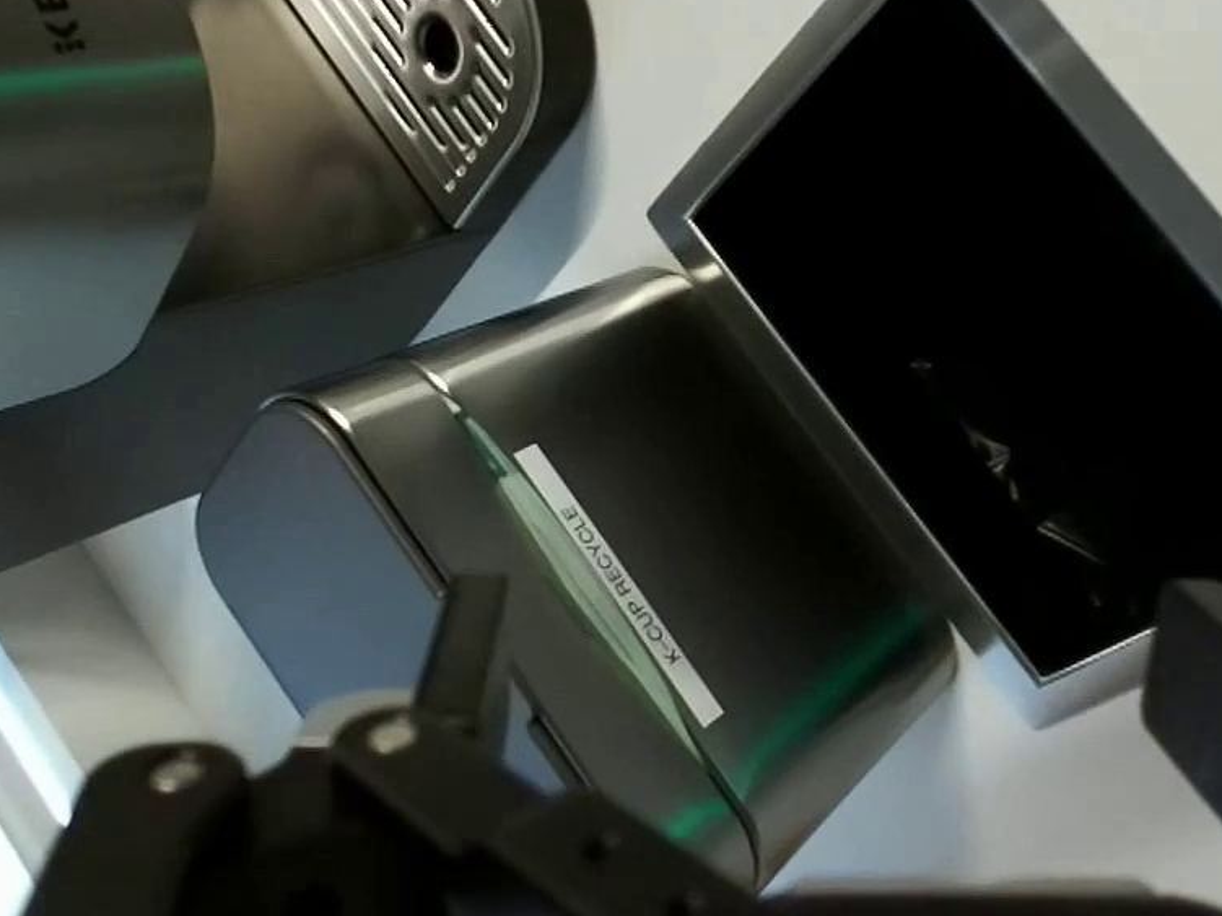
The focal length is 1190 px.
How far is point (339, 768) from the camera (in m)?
0.112
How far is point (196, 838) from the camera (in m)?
0.099
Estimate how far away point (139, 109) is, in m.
0.380
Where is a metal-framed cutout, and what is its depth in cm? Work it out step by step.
Pixel: (1081, 402)
Endpoints: (863, 495), (1208, 205)
Size in the image = √((1208 - 863)² + (495 - 205)²) = 451 px
Real size ≈ 18.0 cm
Depth = focal length · real size / size in the image = 1190 · 18.0 / 451 = 47.5 cm
